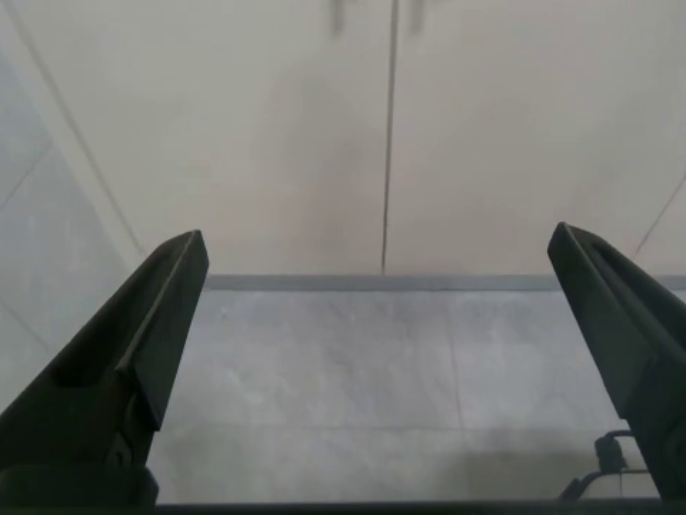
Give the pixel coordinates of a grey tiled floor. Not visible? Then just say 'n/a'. (348, 386)
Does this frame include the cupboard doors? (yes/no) Yes.
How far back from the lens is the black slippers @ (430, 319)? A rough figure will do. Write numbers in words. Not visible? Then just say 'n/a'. n/a
